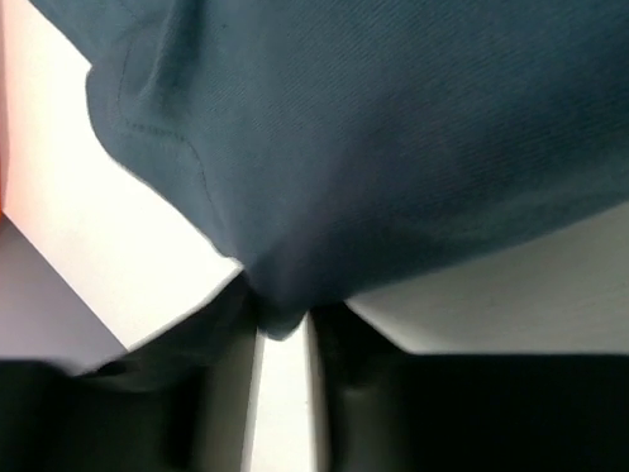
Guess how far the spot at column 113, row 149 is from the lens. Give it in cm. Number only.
13.1
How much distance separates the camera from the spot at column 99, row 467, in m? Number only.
0.046
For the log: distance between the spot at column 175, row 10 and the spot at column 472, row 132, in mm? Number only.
67
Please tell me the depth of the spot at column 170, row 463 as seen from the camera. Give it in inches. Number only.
2.4
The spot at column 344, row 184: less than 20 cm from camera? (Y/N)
Y
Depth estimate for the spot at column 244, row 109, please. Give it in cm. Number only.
10.9
